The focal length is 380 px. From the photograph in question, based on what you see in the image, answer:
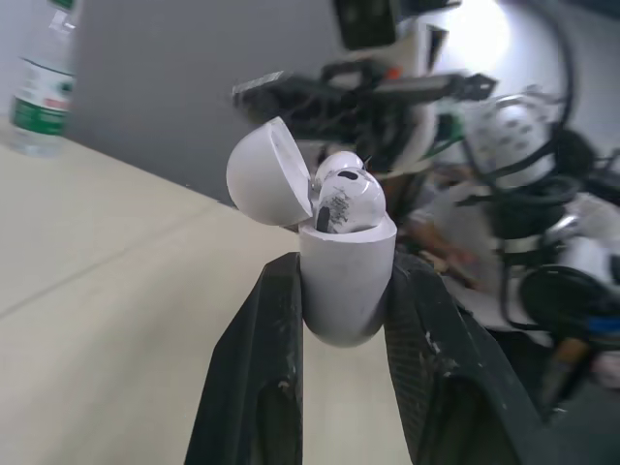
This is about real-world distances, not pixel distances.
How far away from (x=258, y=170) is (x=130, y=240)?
38.6 centimetres

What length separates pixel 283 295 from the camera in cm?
7.3

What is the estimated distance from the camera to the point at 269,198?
76 mm

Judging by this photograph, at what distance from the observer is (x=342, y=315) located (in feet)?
0.260

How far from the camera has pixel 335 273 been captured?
7.6cm

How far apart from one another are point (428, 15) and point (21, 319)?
0.316 metres

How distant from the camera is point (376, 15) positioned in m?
0.196

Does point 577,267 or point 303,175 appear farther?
point 577,267

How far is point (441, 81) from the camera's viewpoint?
0.172 metres

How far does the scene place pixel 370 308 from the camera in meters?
0.079

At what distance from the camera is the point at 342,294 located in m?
0.077

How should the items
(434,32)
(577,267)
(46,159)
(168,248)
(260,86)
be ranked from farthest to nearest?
(46,159) → (168,248) → (577,267) → (434,32) → (260,86)

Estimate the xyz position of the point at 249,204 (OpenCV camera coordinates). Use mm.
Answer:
(-12, -6, 79)

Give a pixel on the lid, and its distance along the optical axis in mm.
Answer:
(263, 174), 75 mm

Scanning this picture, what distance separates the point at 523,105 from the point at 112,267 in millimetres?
373

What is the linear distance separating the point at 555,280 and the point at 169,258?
14.11 inches

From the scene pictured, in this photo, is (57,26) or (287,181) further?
(57,26)

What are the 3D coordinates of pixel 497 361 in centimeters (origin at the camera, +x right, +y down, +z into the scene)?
(3.1, 2.1, 6.2)
